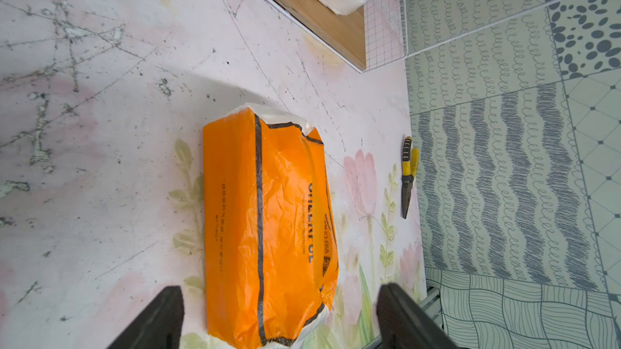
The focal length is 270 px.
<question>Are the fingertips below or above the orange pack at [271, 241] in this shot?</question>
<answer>below</answer>
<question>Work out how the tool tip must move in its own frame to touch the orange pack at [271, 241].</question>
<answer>left: 0.7 centimeters, down: 4.9 centimeters, forward: 7.5 centimeters</answer>
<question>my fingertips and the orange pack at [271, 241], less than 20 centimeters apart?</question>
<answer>yes</answer>
